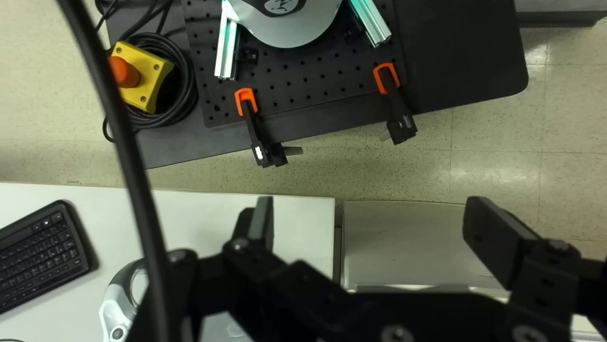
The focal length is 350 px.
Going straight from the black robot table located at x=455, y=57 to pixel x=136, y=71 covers 0.46m.
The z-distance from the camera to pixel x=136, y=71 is 0.51m.
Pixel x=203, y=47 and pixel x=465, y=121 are 1.06m apart.
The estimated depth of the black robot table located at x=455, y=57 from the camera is 0.49m.
